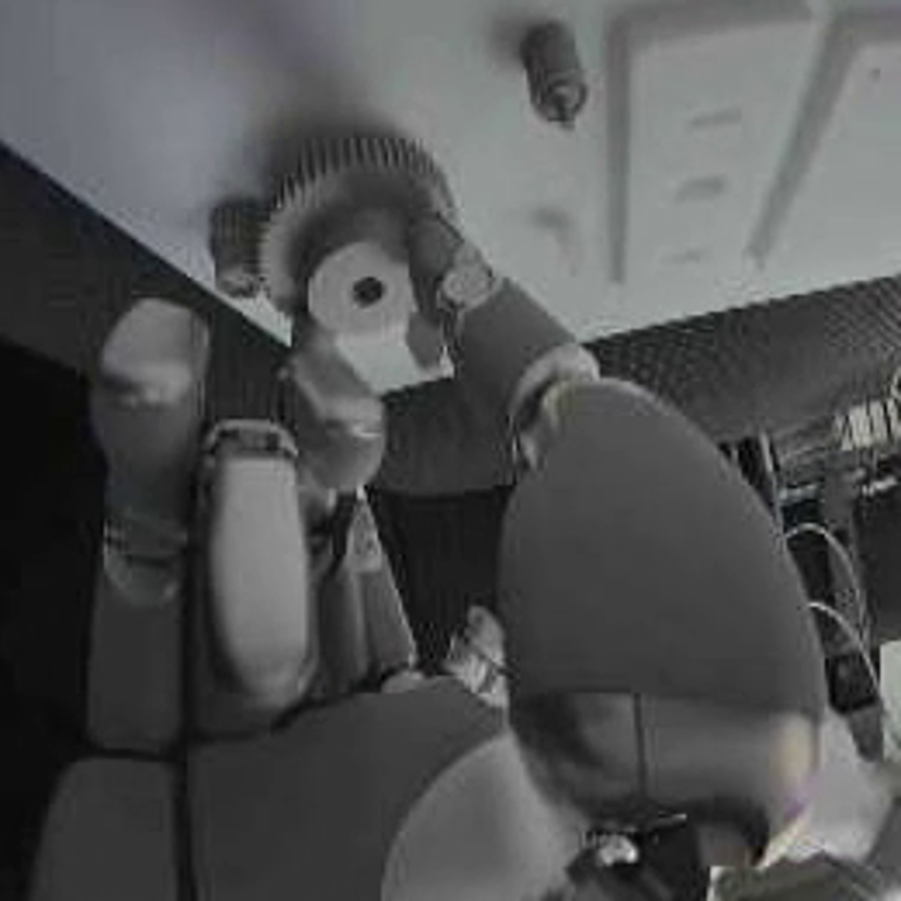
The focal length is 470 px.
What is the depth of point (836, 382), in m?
0.364
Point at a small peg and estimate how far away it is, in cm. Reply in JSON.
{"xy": [545, 64], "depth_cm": 9.2}
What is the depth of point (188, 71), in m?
0.094
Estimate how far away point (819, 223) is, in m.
0.153
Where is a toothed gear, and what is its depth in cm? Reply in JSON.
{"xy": [344, 223], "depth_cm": 12.2}
